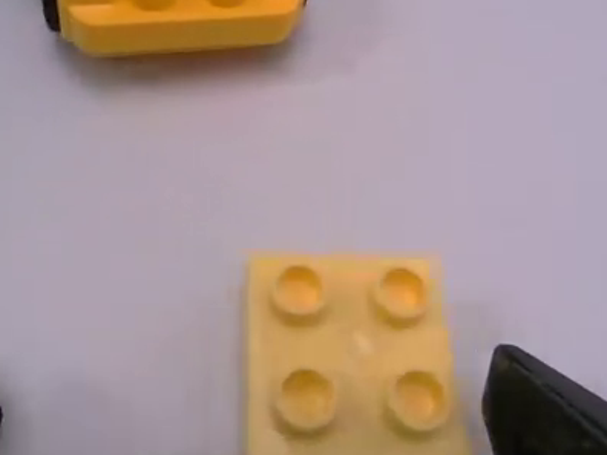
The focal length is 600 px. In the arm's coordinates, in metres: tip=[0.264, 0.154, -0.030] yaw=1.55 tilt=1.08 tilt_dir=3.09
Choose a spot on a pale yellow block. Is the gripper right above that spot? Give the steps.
Pale yellow block: pixel (364, 388)
Where the gripper would land: (239, 383)
Error right in the image ≈ 0.019 m
Error up in the image ≈ -0.002 m
Image right, in the arm's axes = (cos(yaw), sin(yaw)) = (cos(1.55), sin(1.55)) = (0.021, 1.000)
Image up, in the arm's axes = (-sin(yaw), cos(yaw)) = (-1.000, 0.021)
Move = error right × image right + error up × image up = 0.019 × (0.021, 1.000) + (-0.002) × (-1.000, 0.021) = (0.002, 0.019) m
New position = tip + move = (0.264, 0.154) + (0.002, 0.019) = (0.266, 0.173) m
Distance to move = √(0.002² + 0.019²) = 0.019 m
Lined up (within 0.02 m)? 0.019 < 0.02, so yes
